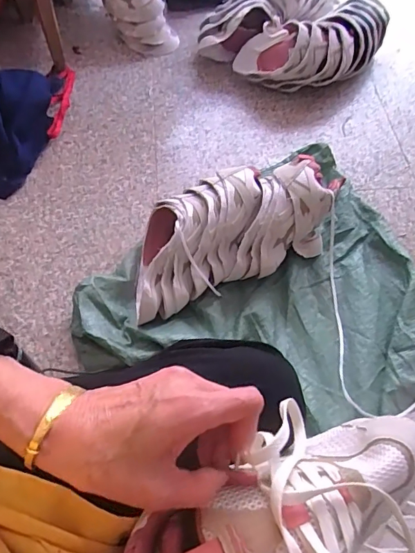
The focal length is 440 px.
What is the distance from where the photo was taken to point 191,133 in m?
1.20

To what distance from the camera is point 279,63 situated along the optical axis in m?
1.32

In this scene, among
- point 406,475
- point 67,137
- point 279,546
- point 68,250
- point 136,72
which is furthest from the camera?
point 136,72

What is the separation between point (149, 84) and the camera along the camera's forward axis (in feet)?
4.52

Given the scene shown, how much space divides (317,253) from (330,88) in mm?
636

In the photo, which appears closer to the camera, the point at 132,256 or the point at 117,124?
the point at 132,256

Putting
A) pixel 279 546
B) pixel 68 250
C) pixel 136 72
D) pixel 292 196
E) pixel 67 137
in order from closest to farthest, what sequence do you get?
1. pixel 279 546
2. pixel 292 196
3. pixel 68 250
4. pixel 67 137
5. pixel 136 72

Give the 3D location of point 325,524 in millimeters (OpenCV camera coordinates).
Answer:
(80, 167, 300)

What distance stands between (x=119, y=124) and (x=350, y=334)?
2.791ft

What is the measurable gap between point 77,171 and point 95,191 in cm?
9.6

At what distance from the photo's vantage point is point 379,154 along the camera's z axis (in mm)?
1165

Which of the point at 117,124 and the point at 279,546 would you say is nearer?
the point at 279,546

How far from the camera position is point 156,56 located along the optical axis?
1460 mm

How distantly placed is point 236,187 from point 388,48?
1.01m

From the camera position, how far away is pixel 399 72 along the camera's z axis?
1.40m

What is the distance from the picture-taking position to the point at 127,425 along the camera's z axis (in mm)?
260

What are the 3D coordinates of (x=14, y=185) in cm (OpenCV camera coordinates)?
(-45.2, -21.3, 104.0)

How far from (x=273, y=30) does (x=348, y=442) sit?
125.6cm

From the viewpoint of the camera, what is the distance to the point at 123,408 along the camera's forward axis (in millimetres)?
268

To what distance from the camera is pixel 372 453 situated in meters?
0.34

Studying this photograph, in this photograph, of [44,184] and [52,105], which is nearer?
[44,184]

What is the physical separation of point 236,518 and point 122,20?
1.62 meters

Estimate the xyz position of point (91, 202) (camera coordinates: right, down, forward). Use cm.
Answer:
(-27.2, -17.3, 104.4)
